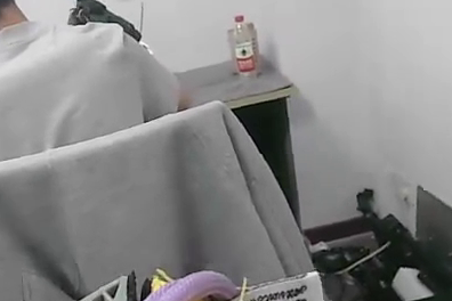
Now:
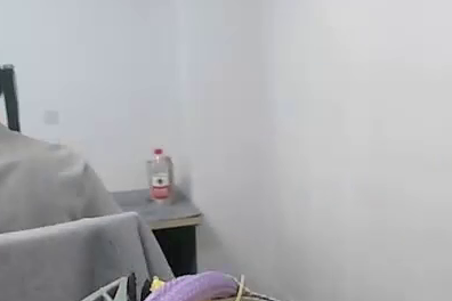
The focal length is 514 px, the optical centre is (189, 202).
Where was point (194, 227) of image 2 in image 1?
[284, 100]
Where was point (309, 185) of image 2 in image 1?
[415, 38]
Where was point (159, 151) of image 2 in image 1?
[240, 18]
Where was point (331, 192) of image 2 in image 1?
[442, 44]
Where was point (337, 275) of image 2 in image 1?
[447, 139]
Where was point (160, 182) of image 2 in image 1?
[244, 54]
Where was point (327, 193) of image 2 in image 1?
[437, 46]
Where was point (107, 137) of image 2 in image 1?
[184, 9]
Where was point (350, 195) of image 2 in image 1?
out of view
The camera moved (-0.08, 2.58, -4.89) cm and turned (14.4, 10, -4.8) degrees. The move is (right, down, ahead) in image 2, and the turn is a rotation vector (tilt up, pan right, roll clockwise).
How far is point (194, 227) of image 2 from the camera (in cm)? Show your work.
Same point in image 1: (284, 100)
Lens distortion: small
Without the rotation = (284, 100) rotated by (-14.4, -10, 4.8) degrees = (195, 236)
Parallax in y = 236 - 227 = 9 px, too small to triangulate
Depth ≈ 204.3 cm
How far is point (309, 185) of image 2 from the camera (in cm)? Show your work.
Same point in image 1: (415, 38)
Lens distortion: small
Without the rotation = (415, 38) rotated by (-14.4, -10, 4.8) degrees = (314, 192)
Parallax in y = 192 - 185 = 7 px, too small to triangulate
Depth ≈ 162.8 cm
